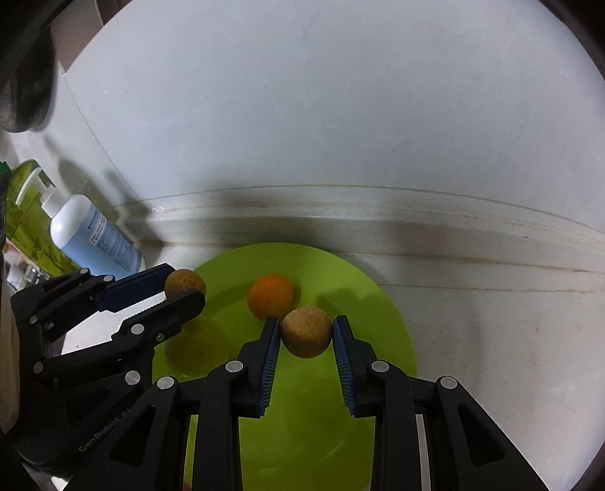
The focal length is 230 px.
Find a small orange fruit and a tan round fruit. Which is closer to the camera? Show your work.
Small orange fruit: pixel (272, 292), depth: about 16.3 cm
Tan round fruit: pixel (307, 326), depth: about 11.2 cm
Comparison: 11.2 < 16.3
Closer to the camera: tan round fruit
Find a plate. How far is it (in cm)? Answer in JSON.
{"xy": [307, 443], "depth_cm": 12.2}
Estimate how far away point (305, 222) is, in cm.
18.5
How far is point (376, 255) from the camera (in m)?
0.200
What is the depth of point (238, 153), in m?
0.151
